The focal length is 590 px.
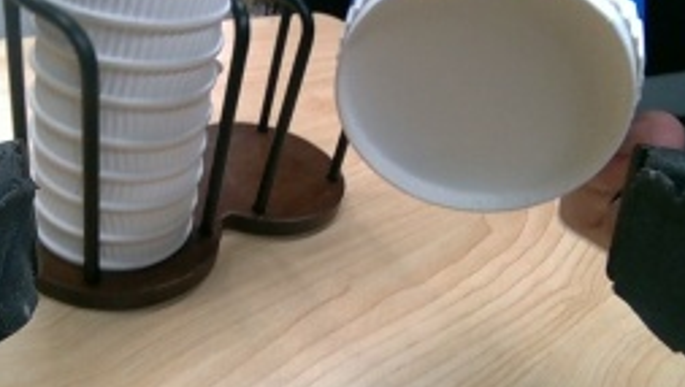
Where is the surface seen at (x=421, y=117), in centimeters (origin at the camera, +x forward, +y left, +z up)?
(13.0, -1.6, 1.7)

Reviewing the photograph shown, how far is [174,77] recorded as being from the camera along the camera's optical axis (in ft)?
0.704

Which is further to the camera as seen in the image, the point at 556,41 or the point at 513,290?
the point at 513,290

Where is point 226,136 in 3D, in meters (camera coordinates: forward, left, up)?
(0.267, 0.054, 0.026)

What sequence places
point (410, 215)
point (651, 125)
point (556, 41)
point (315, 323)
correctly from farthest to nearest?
1. point (410, 215)
2. point (315, 323)
3. point (651, 125)
4. point (556, 41)

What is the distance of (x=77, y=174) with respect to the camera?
0.225m

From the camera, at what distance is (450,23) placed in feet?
0.380

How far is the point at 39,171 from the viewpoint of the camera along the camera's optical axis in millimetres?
239

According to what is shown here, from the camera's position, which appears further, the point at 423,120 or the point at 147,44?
the point at 147,44

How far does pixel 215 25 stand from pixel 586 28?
150mm

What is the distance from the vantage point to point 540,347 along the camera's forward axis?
1.024ft

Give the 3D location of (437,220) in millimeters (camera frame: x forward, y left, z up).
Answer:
(387, -58, -17)

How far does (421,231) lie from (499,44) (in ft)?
0.846

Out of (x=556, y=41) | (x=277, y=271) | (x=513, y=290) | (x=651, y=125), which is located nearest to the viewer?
(x=556, y=41)

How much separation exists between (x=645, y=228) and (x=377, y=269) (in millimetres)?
240

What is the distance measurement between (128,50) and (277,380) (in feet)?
0.480

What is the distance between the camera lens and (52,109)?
0.217 meters

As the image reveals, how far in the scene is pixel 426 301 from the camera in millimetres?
317

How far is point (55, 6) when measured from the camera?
0.189 m

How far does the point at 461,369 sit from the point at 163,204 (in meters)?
0.155

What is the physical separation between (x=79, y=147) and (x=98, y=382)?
0.092 metres

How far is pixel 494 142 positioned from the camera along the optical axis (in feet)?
0.432

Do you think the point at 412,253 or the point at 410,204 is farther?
the point at 410,204
